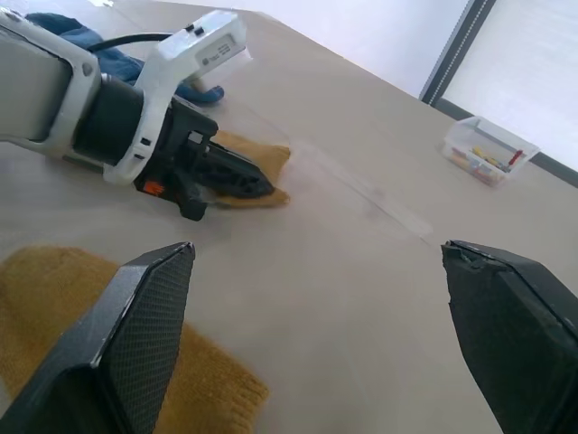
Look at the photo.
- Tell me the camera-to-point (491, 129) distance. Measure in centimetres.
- Relative to the camera, point (491, 129) sits at a depth of 51.0 centimetres.
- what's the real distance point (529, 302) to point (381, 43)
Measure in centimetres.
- The 3D distance between point (529, 302) and point (381, 43) comes to 92.4 centimetres.
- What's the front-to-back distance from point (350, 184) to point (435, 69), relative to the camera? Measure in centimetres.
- The distance from the camera to point (435, 69) exceeds that to point (350, 184) by 42.7 centimetres.
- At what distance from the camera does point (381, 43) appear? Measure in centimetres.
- In camera coordinates, point (381, 43) has a depth of 85.5 centimetres.
